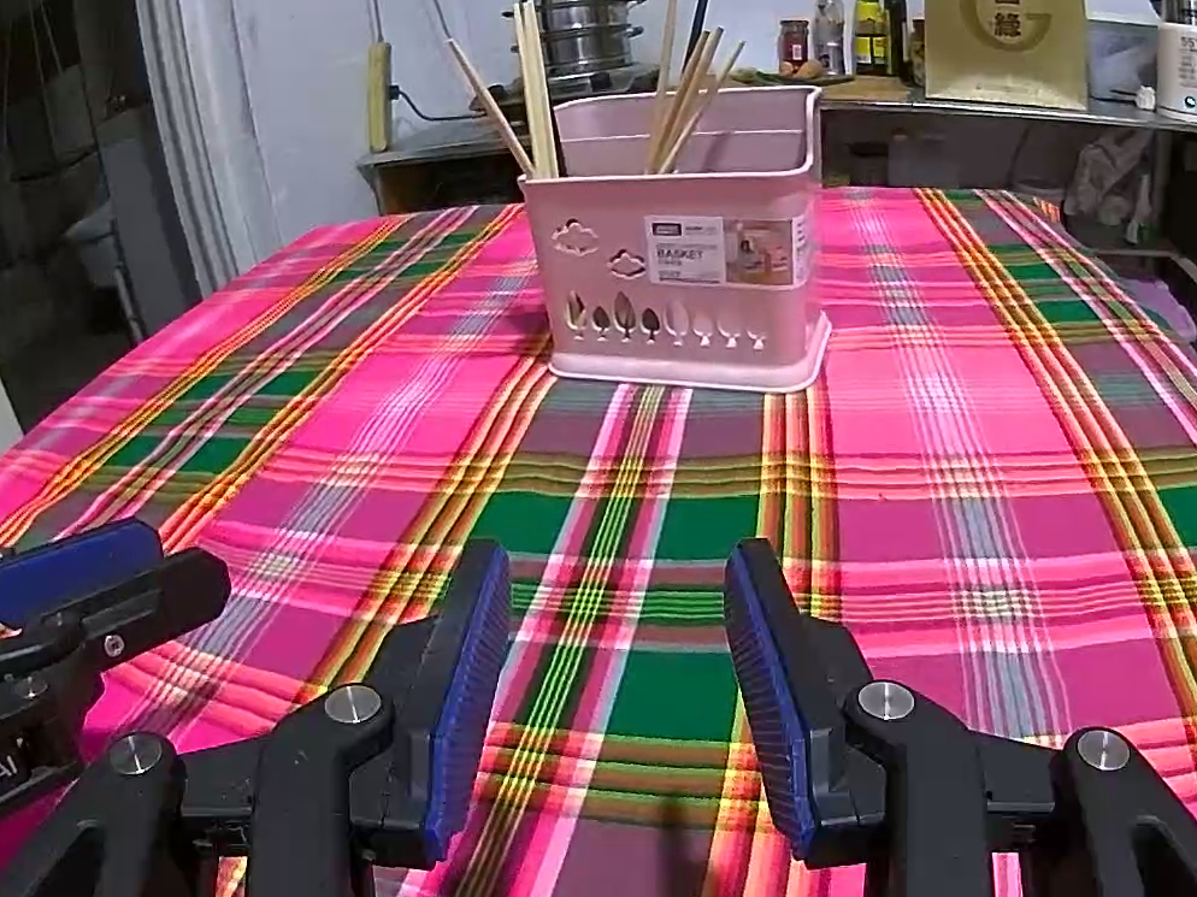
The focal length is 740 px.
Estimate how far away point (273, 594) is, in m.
0.265
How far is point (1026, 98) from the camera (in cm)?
106.3
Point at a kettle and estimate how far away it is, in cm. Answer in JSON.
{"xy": [1195, 48], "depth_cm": 88.3}
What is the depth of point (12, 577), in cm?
13.7
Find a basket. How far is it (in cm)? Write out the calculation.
Pixel: (687, 277)
Edges: (534, 251), (813, 238)
Span in the image = √((813 - 534)² + (251 - 238)²) = 279 px
True span ≈ 14.1 cm
Distance from the camera = focal length × true span / span in the image = 740 × 14.1 / 279 = 37.4 cm
